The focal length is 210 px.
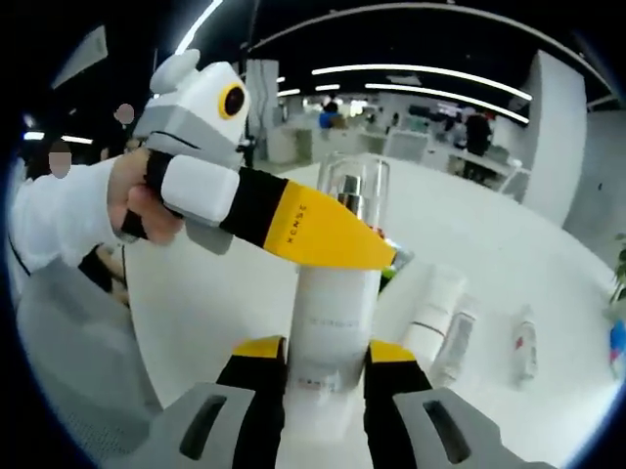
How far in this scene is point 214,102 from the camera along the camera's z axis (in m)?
0.091

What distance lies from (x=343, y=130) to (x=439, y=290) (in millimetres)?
2689

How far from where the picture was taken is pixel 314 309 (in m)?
0.088

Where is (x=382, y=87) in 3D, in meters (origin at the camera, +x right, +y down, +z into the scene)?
(1.222, -3.339, 3.365)

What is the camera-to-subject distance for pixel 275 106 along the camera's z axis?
341.6cm

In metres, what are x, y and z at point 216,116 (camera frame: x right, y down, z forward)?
(-0.069, -0.081, 0.100)

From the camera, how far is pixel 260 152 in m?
3.698

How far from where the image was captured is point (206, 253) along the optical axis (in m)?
0.325

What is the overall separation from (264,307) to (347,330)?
18.1 cm

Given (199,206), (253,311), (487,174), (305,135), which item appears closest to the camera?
(199,206)

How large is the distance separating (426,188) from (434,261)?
40.9cm

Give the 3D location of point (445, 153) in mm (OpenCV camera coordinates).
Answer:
(1326, -995, 1858)

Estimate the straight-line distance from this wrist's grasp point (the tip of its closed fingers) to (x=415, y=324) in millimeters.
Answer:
106

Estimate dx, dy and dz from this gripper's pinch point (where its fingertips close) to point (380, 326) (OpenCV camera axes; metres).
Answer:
(0.051, 0.040, 0.092)

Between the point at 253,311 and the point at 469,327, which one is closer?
the point at 469,327

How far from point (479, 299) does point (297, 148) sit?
12.015ft

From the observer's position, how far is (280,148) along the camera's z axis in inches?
133.39

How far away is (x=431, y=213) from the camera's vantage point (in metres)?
0.466

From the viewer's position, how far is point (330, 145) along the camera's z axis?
103.48 inches

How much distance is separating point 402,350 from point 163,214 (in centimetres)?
16.0

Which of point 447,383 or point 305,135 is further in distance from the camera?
point 305,135

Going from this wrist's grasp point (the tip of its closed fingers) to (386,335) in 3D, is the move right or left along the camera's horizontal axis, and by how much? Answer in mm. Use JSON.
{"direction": "right", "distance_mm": 57}

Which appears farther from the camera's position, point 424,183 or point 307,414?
point 424,183

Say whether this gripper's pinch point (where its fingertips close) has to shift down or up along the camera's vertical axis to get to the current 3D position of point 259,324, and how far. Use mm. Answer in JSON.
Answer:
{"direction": "down", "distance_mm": 39}

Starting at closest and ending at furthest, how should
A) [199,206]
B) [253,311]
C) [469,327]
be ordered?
[199,206]
[469,327]
[253,311]

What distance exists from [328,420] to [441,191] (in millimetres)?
726

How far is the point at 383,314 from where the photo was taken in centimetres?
23.4
